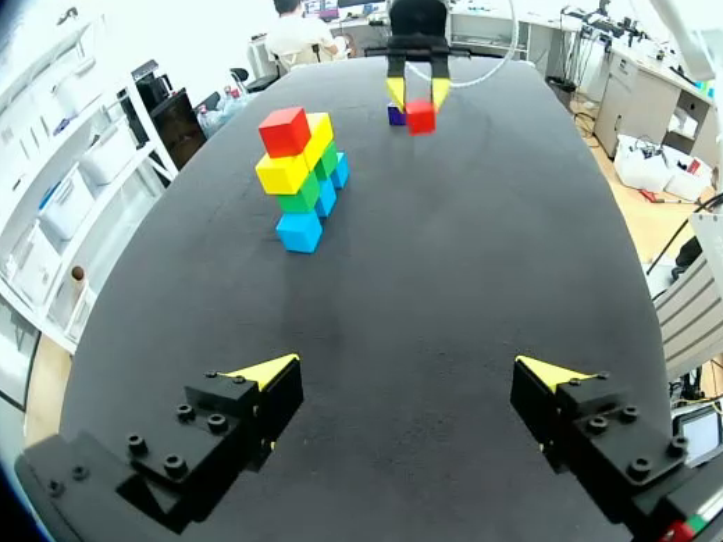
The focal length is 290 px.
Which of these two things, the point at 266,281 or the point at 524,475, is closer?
the point at 524,475

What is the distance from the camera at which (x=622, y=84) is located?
972mm

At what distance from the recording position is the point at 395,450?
0.166 m

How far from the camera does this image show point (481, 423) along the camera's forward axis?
0.164 metres

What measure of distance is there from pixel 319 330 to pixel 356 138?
284 millimetres

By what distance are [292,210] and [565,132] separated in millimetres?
408

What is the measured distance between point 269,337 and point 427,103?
0.281 meters

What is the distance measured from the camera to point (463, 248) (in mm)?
248

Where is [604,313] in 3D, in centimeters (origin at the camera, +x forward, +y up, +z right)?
(18.1, -4.0, 20.0)

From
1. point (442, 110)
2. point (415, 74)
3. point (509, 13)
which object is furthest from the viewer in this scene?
point (509, 13)

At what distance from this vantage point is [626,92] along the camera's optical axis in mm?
961

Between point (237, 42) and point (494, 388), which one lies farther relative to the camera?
point (237, 42)

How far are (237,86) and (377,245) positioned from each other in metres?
2.309

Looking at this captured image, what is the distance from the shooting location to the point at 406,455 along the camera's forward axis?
0.534 ft

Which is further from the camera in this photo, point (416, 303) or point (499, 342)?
point (416, 303)

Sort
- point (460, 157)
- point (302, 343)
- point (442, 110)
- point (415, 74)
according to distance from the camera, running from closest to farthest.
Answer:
point (302, 343)
point (460, 157)
point (442, 110)
point (415, 74)

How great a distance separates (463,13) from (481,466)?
2.782m

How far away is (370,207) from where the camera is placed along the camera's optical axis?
0.297 metres

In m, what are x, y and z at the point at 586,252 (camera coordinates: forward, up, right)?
(0.218, 0.015, 0.211)

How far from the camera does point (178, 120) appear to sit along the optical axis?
4.677 ft

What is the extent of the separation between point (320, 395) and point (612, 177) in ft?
6.586

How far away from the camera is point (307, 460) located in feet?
0.559

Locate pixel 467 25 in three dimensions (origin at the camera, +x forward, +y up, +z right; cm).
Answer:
(181.2, 221.0, 86.0)
